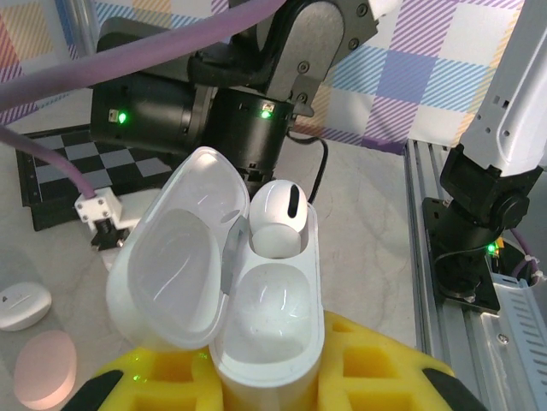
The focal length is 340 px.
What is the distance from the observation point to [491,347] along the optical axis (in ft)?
1.135

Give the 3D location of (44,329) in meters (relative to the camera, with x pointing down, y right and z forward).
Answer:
(0.117, -0.214, 0.317)

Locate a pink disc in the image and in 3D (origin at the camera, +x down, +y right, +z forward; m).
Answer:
[45,368], at (0.130, -0.180, 0.268)

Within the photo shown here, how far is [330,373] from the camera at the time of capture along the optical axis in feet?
0.195

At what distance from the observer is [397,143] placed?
71.5 centimetres

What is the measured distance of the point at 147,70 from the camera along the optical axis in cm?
18.1

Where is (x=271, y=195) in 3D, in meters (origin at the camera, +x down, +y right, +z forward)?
(-0.003, 0.001, 0.084)

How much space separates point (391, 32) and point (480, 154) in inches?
14.35

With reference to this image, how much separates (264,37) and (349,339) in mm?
160

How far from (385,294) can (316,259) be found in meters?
0.344

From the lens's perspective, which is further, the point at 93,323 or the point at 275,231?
the point at 93,323

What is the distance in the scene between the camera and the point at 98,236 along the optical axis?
23.3 cm

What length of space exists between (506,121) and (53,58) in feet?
2.652

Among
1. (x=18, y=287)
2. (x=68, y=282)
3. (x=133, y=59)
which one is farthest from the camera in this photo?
(x=68, y=282)

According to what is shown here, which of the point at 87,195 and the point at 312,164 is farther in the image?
the point at 312,164

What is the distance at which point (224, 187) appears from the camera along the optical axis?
0.090 metres

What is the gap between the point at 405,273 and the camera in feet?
1.361

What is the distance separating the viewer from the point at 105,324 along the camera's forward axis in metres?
0.328

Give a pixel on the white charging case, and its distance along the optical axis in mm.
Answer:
(268,317), 67 mm
